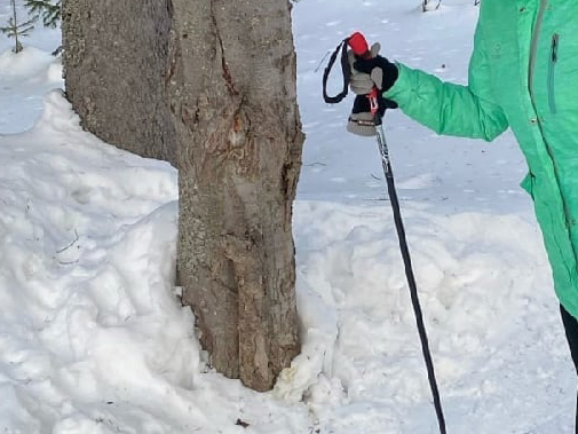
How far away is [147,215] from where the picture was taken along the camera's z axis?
4539mm

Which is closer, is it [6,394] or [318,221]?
[6,394]

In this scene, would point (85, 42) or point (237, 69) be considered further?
point (85, 42)

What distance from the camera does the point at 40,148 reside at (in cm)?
515

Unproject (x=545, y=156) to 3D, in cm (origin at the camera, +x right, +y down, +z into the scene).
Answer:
(68, -16, 263)

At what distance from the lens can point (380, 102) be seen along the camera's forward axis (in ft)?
10.2

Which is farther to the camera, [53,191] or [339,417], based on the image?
[53,191]

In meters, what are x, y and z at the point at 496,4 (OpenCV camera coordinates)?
(0.58, -0.60, 2.77)

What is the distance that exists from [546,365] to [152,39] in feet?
8.86

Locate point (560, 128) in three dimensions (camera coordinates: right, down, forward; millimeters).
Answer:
(701, -229, 2550)

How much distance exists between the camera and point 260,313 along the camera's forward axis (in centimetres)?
405

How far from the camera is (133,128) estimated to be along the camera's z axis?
5435 mm

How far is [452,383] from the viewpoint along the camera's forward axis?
4259 mm

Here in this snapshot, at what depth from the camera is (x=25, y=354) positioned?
390cm

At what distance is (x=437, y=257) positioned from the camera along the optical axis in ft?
15.3

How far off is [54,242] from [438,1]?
728 centimetres

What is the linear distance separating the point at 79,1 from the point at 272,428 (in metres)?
2.61

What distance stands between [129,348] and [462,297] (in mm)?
1512

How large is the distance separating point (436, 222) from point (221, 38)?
171 centimetres

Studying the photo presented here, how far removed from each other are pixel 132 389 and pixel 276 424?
21.9 inches

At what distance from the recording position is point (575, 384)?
4.15 meters
